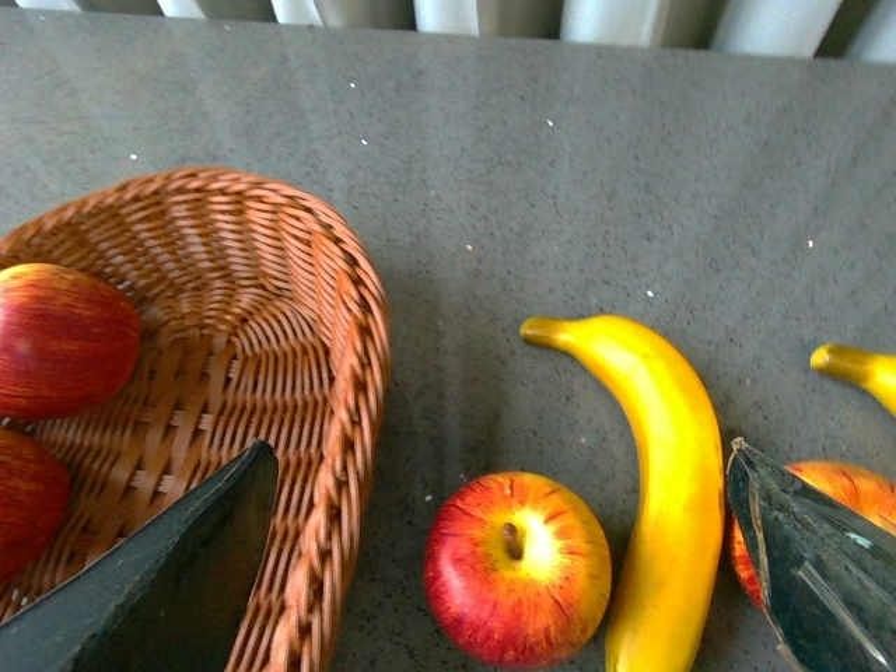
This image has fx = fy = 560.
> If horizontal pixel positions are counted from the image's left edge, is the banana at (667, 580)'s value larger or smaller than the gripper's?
larger
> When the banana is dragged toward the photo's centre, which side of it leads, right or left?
left
